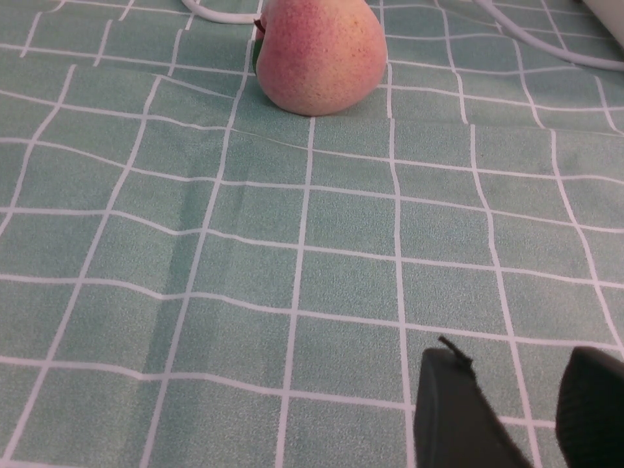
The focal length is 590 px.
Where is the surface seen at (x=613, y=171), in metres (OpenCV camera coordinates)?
(0.174, -0.036, 0.350)

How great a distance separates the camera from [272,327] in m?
0.234

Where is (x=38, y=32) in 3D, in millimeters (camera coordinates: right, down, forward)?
(-174, -128, 369)

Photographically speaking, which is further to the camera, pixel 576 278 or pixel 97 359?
pixel 576 278

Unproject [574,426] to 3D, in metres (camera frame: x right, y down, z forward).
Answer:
(0.050, 0.037, 0.114)

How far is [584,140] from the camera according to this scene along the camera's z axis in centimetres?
36.6

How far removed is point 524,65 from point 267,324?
0.995 feet

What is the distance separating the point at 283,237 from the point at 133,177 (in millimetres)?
81

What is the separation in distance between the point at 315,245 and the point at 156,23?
22.3 cm

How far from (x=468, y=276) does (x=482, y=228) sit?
3.6cm

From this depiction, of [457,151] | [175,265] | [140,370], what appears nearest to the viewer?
[140,370]

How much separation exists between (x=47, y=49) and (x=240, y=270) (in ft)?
0.698

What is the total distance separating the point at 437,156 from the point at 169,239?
160 millimetres

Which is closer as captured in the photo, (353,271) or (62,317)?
(62,317)

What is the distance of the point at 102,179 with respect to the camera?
28.0 centimetres

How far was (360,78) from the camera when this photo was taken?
328 mm

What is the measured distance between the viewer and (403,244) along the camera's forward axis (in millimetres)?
280

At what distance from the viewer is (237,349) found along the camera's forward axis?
0.224 metres

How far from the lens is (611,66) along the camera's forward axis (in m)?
0.430

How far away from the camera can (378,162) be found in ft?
1.056

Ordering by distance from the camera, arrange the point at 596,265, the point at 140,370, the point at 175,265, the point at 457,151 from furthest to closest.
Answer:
the point at 457,151 > the point at 596,265 > the point at 175,265 > the point at 140,370

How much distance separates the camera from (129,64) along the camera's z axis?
1.178 feet

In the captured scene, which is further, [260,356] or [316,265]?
[316,265]
